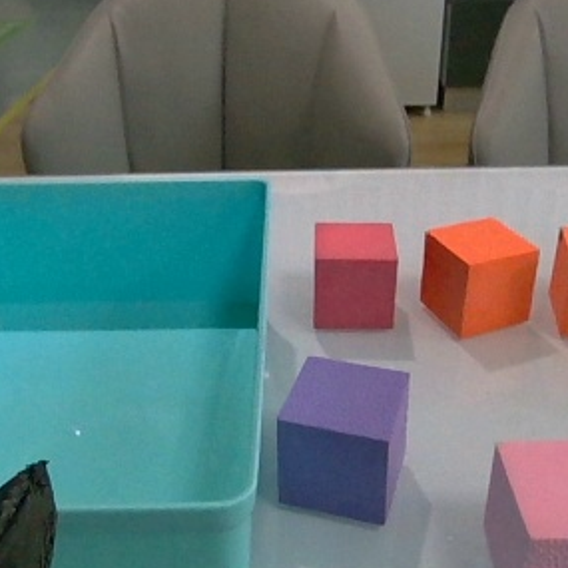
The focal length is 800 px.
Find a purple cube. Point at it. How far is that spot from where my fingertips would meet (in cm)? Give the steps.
Where the fingertips would meet: pixel (354, 456), depth ≈ 10.2 cm
Purple cube: pixel (345, 415), depth ≈ 40.0 cm
Forward = object depth − fingertip depth = 40.0 − 10.2 = 29.8 cm
Right of the fingertips ≈ 2.2 cm
Down from the fingertips ≈ 4.2 cm
Straight-line distance = √(forward² + right² + down²) = √(29.8² + 2.2² + 4.2²) = 30.2 cm
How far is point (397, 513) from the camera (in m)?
0.43
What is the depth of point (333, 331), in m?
0.59
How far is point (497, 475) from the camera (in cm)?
38.3
